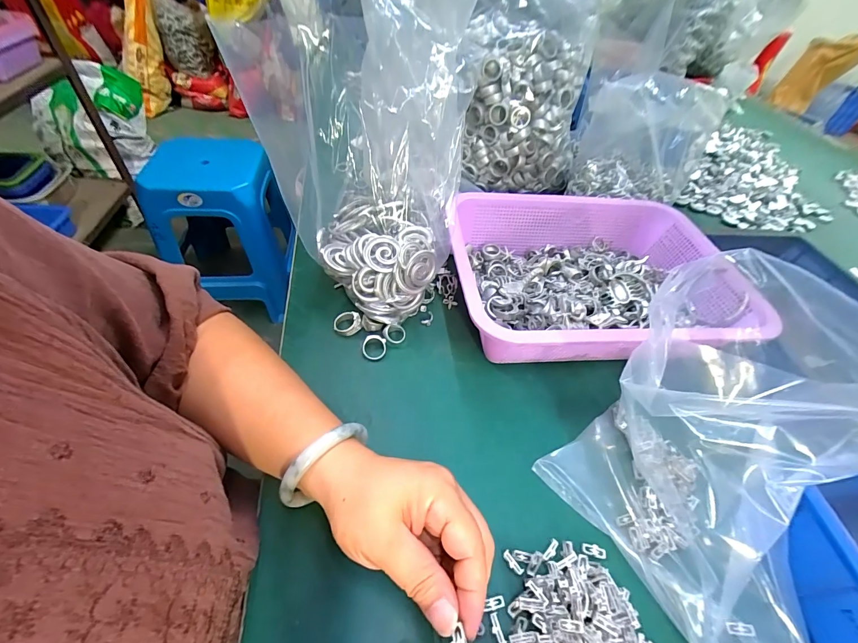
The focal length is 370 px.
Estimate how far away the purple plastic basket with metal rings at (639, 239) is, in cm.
40.8
